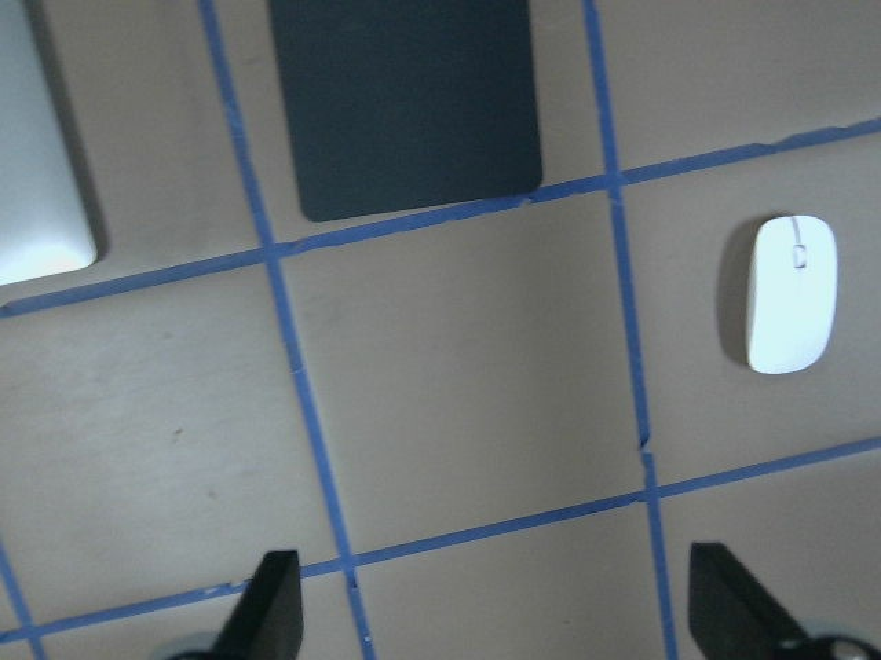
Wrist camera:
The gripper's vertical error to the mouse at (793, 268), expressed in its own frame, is 0.07 metres up.
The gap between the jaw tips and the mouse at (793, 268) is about 0.37 metres.
